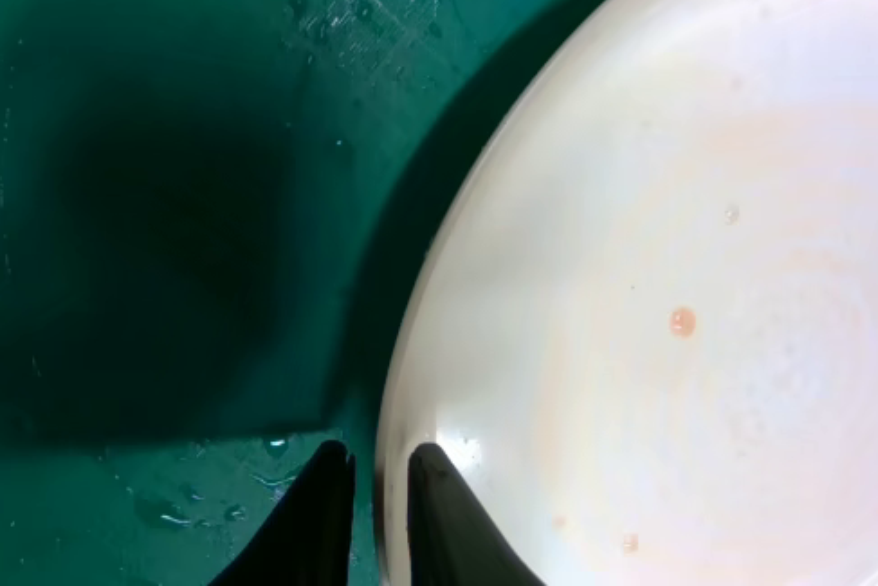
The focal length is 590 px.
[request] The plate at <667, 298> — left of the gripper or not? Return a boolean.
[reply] False
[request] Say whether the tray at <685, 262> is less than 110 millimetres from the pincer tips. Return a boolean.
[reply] True
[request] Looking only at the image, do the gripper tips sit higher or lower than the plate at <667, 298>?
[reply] Lower.
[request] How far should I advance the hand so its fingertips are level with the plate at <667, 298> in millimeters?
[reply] 25 millimetres.
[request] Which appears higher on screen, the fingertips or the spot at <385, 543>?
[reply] The fingertips.
